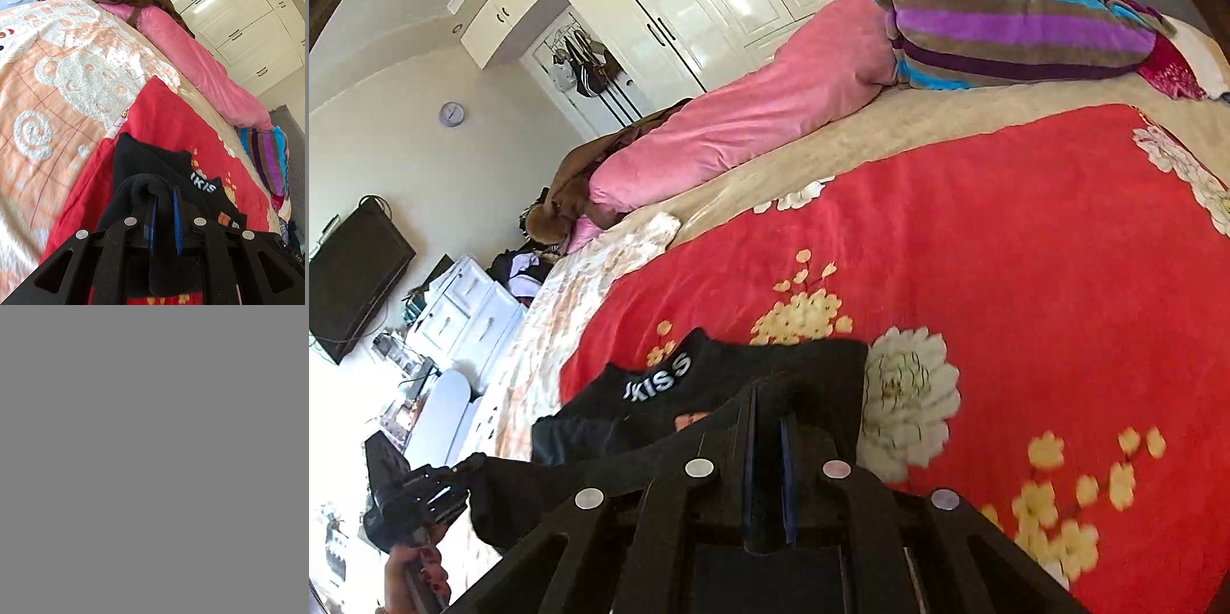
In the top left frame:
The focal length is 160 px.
Input: Estimate the camera's range to the red flowered blanket located at (164, 119). Answer in cm.
Output: 31.9 cm
Input: Please report the distance between the lens and the point at (128, 140). Answer in cm.
Output: 20.4 cm
Input: How far is the small black garment located at (139, 159) from me, looking through this camera in cm?
Output: 20.0 cm
Input: If I'm looking through this camera, how far away is the point at (77, 64) in cm?
Output: 25.5 cm
Input: Distance of the point at (262, 215) from the lens in cm?
Output: 54.0 cm
